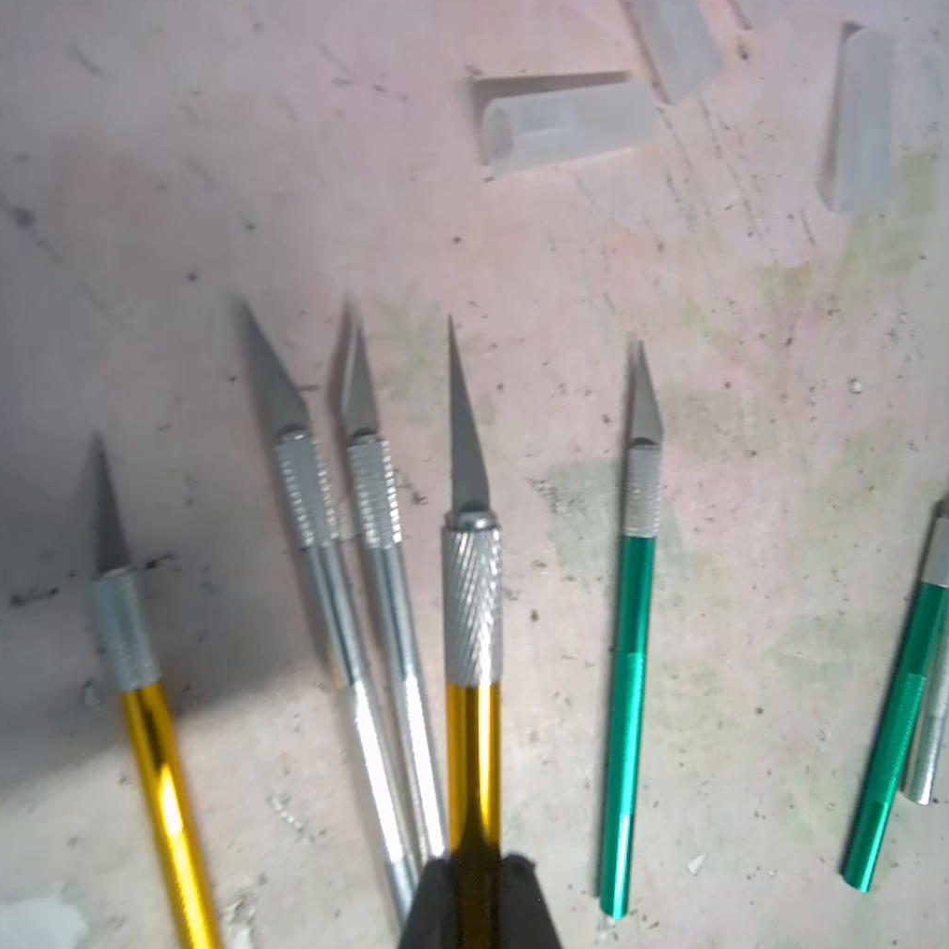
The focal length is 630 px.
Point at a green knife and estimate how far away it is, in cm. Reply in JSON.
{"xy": [641, 427], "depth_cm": 15.0}
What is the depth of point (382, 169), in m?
0.122
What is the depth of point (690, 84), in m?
0.141
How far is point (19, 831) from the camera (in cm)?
11.3
